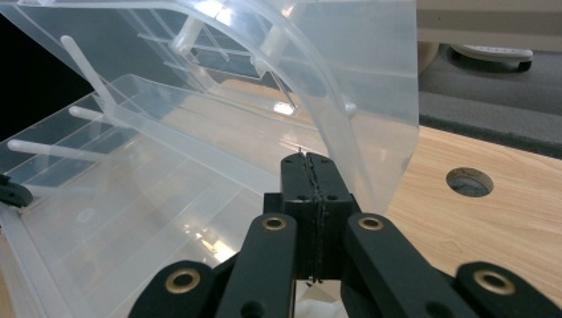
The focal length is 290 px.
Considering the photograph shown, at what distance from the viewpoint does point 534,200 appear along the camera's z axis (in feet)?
1.029

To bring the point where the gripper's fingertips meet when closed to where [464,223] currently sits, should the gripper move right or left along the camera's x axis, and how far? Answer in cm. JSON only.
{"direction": "right", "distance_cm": 19.1}

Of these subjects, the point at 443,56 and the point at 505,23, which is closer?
the point at 505,23

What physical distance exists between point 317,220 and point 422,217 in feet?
0.948

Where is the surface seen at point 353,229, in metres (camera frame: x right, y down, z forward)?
(0.018, 0.018, 0.071)

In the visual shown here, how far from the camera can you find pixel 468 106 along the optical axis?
54.39 inches

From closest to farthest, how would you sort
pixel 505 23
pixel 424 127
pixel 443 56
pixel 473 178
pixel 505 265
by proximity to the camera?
pixel 505 265 → pixel 473 178 → pixel 424 127 → pixel 505 23 → pixel 443 56

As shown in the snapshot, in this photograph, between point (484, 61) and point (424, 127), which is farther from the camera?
point (484, 61)

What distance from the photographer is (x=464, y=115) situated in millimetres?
1336

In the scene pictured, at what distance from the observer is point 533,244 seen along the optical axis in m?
0.279

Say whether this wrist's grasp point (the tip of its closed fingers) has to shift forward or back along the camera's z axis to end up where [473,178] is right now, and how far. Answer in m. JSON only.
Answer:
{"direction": "forward", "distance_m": 0.242}

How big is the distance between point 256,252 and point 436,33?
145.4cm

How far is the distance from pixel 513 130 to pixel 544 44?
346mm

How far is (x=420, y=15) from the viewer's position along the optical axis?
1221mm

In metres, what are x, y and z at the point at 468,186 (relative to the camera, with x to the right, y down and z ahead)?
(0.228, 0.033, 0.347)

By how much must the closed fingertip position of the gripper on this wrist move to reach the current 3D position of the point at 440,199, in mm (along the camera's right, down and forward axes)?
(180, 41, 226)

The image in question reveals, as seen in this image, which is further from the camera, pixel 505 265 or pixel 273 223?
pixel 505 265

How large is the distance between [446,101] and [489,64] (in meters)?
0.447

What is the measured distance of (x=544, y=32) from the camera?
1005 millimetres

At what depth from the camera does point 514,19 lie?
40.58 inches

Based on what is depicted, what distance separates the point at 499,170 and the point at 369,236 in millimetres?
378

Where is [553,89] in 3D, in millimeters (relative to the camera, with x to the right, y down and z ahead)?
(1280, -326, 1344)

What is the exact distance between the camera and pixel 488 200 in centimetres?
32.5

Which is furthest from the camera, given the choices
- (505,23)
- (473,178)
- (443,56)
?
(443,56)

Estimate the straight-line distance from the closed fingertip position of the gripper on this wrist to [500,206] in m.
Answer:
0.314

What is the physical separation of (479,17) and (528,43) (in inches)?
7.56

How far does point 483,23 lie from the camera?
109.8 cm
